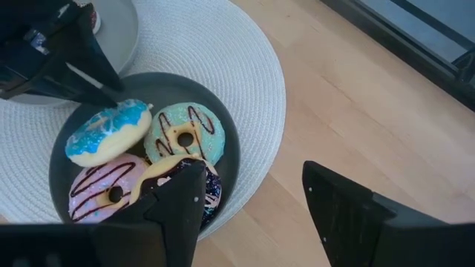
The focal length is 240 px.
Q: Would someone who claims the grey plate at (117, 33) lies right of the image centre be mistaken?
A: Yes
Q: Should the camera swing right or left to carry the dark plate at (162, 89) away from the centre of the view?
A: Right
